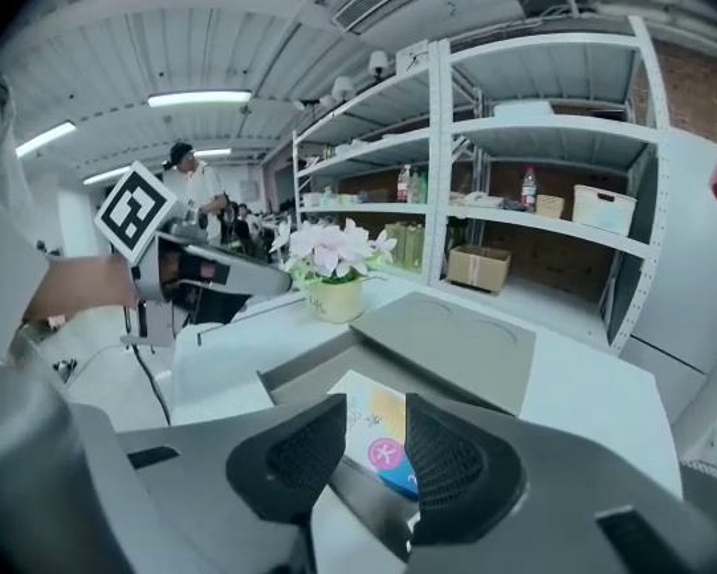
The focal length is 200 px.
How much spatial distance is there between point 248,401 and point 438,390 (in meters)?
0.238

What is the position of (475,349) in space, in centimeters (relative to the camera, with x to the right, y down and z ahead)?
(15.0, 8.0, 22.7)

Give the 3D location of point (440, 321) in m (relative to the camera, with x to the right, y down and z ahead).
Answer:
(0.128, 0.053, 0.294)

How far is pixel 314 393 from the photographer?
22.6 cm

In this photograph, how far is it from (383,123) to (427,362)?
2193 millimetres

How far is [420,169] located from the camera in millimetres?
1588

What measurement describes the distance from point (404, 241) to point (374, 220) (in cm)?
102.5

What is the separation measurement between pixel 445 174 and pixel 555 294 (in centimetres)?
95.6

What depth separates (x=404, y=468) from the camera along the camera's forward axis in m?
0.124

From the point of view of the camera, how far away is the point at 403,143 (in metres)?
1.053

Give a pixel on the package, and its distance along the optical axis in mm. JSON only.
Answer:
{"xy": [378, 432], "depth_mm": 159}

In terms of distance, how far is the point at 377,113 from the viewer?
55.06 inches

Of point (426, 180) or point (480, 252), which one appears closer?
point (480, 252)

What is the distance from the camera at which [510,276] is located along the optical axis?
1163mm

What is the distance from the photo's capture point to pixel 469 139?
2.819ft

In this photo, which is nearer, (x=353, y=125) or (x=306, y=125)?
(x=353, y=125)

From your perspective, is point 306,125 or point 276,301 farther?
point 306,125

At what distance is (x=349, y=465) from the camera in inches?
5.65
